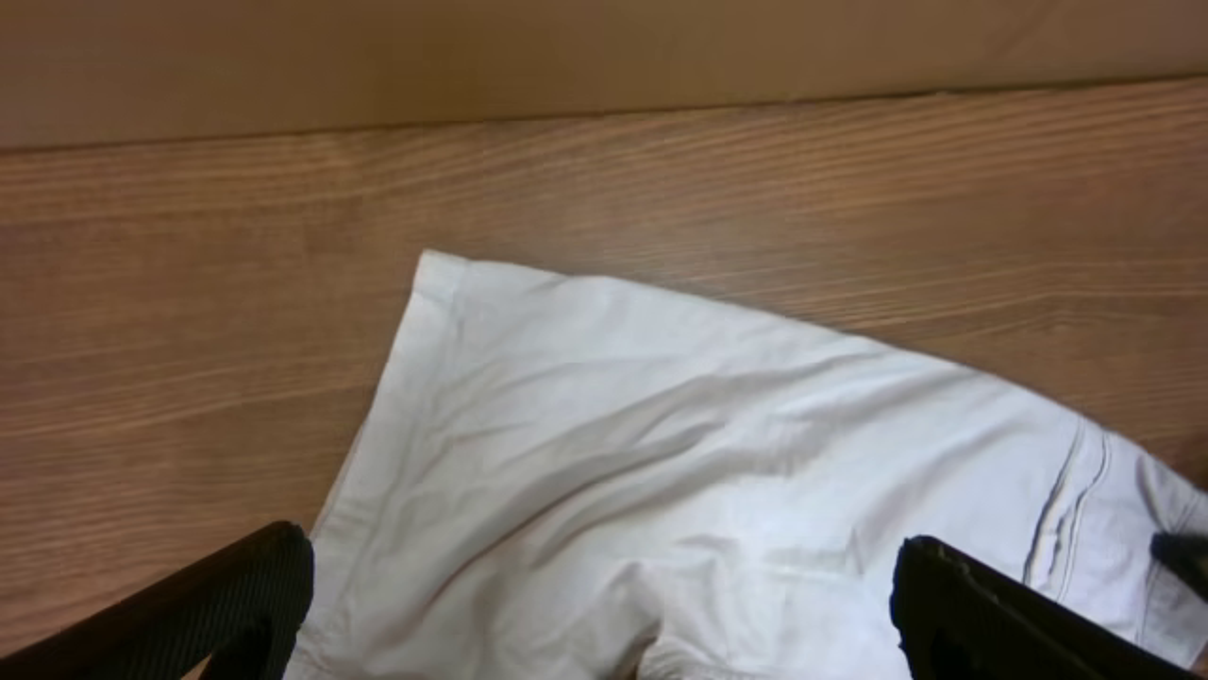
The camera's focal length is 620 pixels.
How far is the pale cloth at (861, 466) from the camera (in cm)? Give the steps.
Real size ≈ 52.3 cm
Opposite edges: (346, 466), (1161, 466)
Size in pixels = 1161 - 346 = 815 px
Distance = focal length × real size / size in pixels = 620 × 52.3 / 815 = 39.8 cm
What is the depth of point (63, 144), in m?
0.369
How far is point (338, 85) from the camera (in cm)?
34.4
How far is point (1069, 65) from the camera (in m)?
0.428
